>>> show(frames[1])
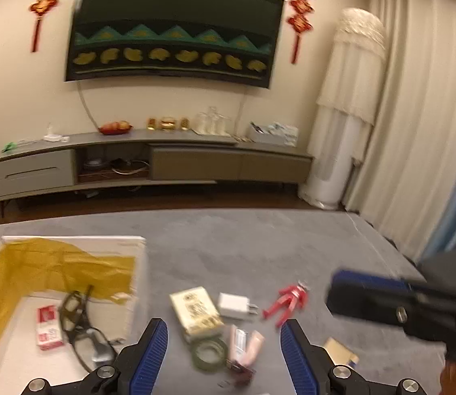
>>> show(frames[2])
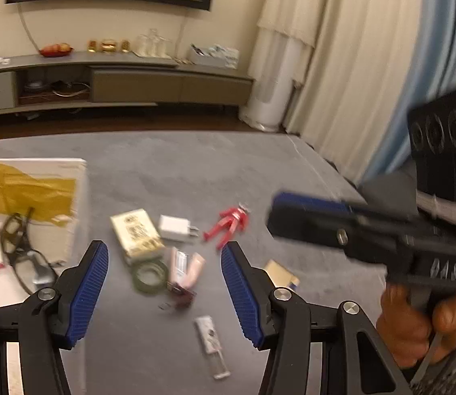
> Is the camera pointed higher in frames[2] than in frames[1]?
no
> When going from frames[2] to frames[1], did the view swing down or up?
up
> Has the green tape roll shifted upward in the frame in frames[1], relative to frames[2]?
no
